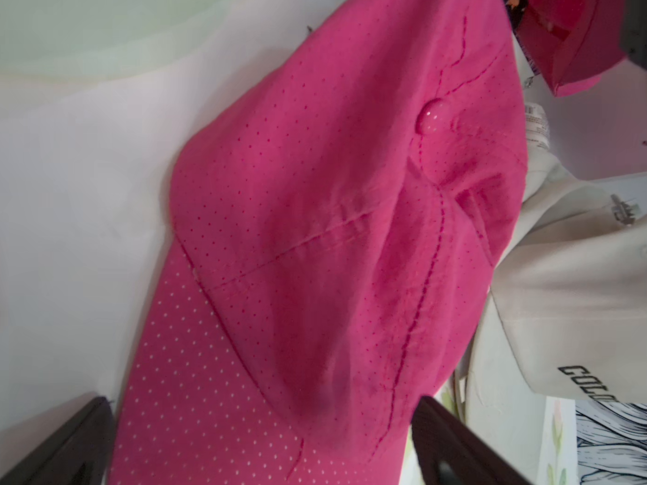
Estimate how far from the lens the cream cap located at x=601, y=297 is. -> 242 millimetres
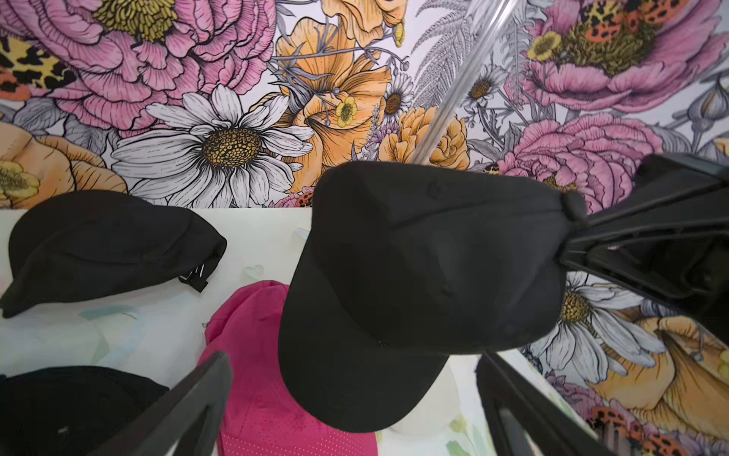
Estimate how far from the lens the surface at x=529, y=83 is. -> 638 millimetres
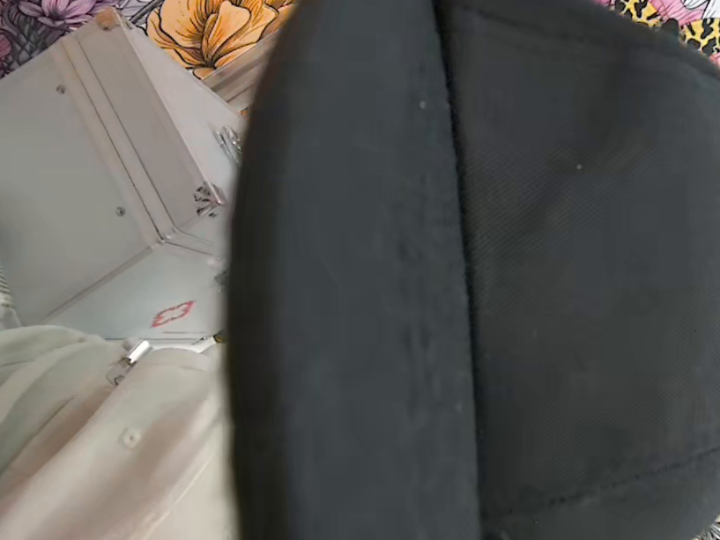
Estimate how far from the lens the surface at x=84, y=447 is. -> 290 millimetres
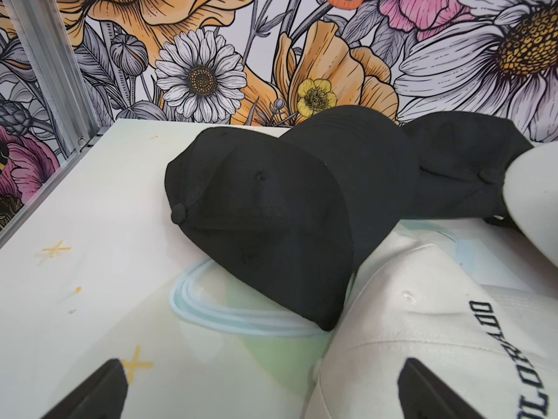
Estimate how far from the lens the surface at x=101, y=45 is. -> 370 millimetres
